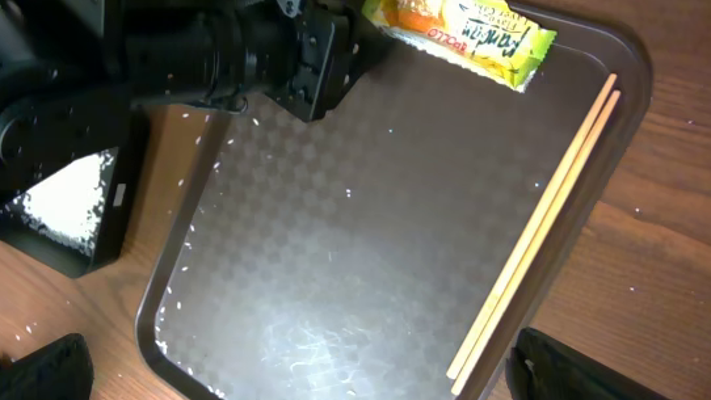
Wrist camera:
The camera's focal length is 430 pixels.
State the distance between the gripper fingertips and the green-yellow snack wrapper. 30.2 cm.
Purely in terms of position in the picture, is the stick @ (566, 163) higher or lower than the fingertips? Higher.
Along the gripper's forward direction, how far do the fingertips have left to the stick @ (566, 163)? 21.3 cm.
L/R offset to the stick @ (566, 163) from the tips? Right: 19.0 cm.
